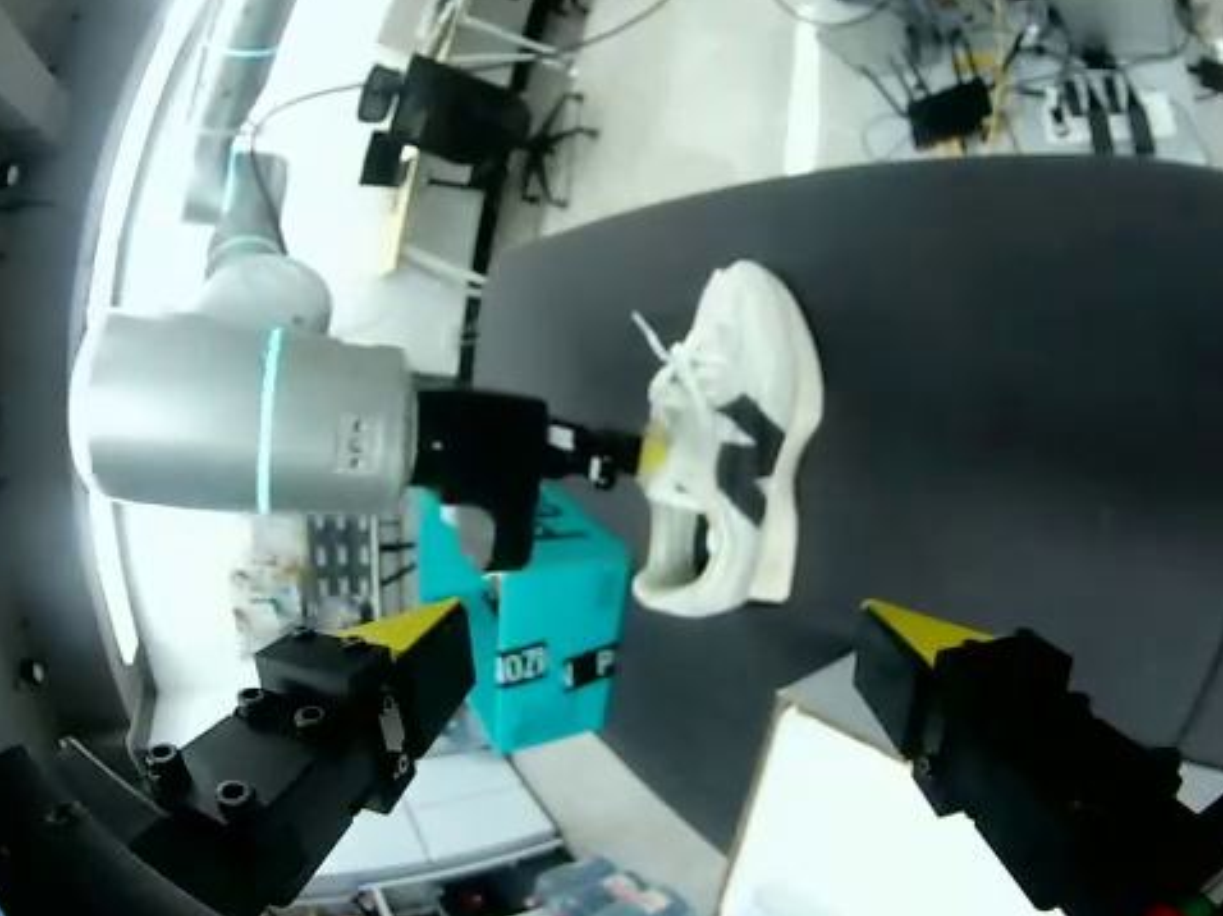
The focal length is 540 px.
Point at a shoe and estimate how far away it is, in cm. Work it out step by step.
Pixel: (735, 392)
Opposite edges: (726, 610), (730, 267)
Apparent size = sqrt((730 - 726)^2 + (610 - 267)^2) = 343 px
True size: about 27.3 cm
Distance from the camera = focal length * true size / apparent size = 540 * 27.3 / 343 = 43.0 cm
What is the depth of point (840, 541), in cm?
39.5
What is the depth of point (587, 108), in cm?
241.4
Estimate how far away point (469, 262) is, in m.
3.191
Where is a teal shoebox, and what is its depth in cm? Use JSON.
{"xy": [543, 620], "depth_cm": 55.0}
